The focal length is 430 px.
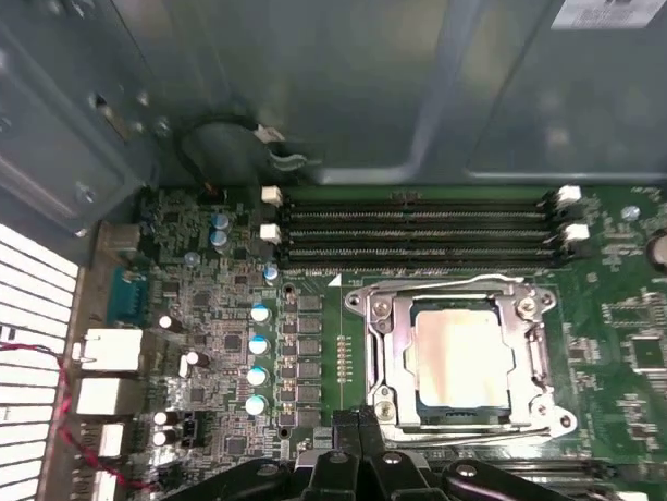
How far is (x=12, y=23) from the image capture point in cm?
10.7

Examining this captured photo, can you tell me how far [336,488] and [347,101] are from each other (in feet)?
0.459

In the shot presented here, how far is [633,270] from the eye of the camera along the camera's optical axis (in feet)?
0.709

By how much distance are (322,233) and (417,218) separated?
49mm

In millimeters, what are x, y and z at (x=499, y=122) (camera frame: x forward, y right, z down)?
(186, 71, -55)

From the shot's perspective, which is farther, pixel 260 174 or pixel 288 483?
pixel 260 174

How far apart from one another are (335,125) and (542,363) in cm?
14.2

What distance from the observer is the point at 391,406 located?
0.620 ft

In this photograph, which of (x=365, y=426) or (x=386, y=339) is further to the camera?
(x=386, y=339)

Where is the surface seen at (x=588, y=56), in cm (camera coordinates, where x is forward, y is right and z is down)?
(15.0, 8.8, -6.7)

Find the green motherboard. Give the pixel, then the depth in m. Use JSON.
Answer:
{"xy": [627, 321], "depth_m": 0.207}

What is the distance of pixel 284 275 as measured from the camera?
0.215 meters

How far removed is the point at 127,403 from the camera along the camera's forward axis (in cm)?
17.8

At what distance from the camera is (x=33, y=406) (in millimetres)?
150

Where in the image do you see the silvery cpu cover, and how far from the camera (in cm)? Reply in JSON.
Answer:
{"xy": [390, 354], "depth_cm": 19.7}

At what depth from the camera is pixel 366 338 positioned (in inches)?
7.99

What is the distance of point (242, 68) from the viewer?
0.157 metres

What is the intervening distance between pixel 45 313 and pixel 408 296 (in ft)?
0.496
